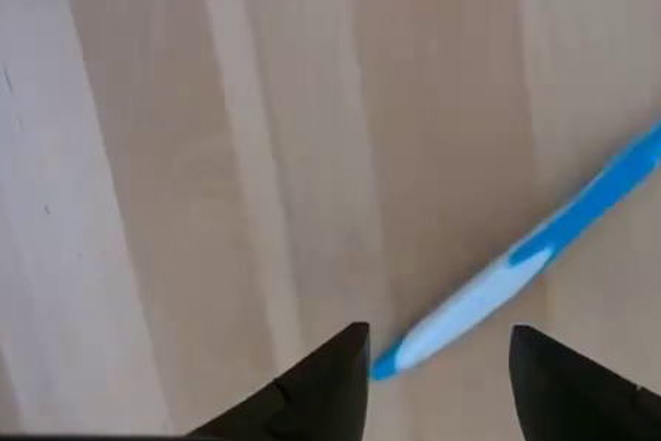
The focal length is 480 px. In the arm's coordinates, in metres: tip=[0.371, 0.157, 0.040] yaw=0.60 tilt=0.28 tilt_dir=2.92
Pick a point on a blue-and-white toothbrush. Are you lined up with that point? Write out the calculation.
Blue-and-white toothbrush: at (567, 227)
Where the gripper would land: (453, 301)
Error right in the picture ≈ 0.032 m
Error up in the picture ≈ 0.024 m
Picture right, in the arm's axes = (cos(yaw), sin(yaw)) = (cos(0.60), sin(0.60)) = (0.825, 0.565)
Picture up, in the arm's axes = (-sin(yaw), cos(yaw)) = (-0.565, 0.825)
Move = error right · picture right + error up · picture up = 0.032 · (0.825, 0.565) + 0.024 · (-0.565, 0.825) = (0.013, 0.038) m
Goal = tip + move = (0.371, 0.157) + (0.013, 0.038) = (0.384, 0.195) m
Length of the move = √(0.013² + 0.038²) = 0.040 m
Lined up (within 0.02 m)? 0.040 ≥ 0.02, so no
